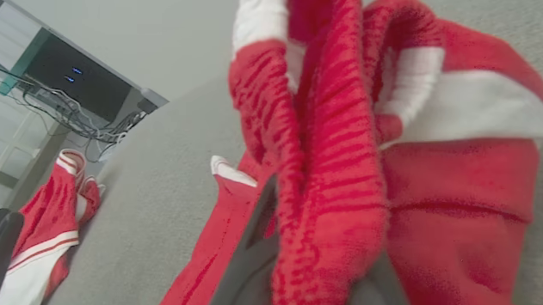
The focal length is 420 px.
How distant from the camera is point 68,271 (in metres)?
0.488

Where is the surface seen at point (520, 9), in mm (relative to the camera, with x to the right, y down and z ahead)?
(131, -76, 211)

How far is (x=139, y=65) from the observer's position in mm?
1118

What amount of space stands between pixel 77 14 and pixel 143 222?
795 mm

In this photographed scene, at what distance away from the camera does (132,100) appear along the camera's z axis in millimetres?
2209

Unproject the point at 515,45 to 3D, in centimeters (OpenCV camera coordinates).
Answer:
(12.0, -5.3, 19.8)

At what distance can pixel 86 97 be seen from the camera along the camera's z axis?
2123mm

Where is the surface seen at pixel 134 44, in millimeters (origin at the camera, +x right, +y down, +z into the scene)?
(-330, -263, 1043)

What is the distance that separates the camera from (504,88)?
130mm

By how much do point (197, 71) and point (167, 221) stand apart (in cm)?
75.5

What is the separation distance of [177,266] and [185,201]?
0.065 m

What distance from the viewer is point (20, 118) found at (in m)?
2.831

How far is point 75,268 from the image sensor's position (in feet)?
1.566

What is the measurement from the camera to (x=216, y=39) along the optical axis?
0.930m

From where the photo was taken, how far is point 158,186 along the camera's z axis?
42.5cm
